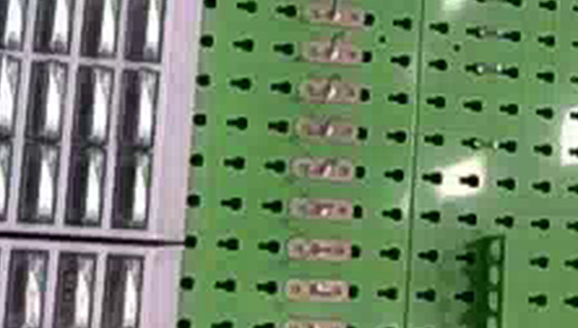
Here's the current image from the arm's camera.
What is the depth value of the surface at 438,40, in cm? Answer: About 73.1 cm.
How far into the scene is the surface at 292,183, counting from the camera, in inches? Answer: Around 27.7 in.
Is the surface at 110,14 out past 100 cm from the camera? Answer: no
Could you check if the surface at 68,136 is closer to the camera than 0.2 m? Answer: no
